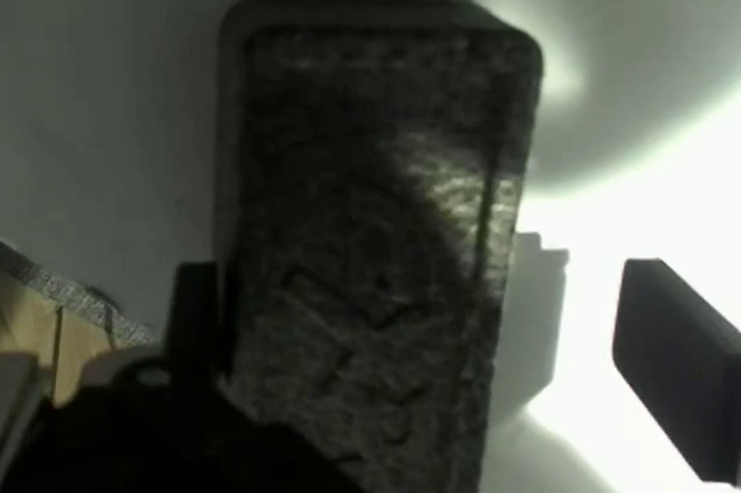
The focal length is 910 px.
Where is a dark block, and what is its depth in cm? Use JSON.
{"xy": [376, 185], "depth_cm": 15.1}
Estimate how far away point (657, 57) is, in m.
0.178
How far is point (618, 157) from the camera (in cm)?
18.4
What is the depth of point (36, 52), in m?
0.159
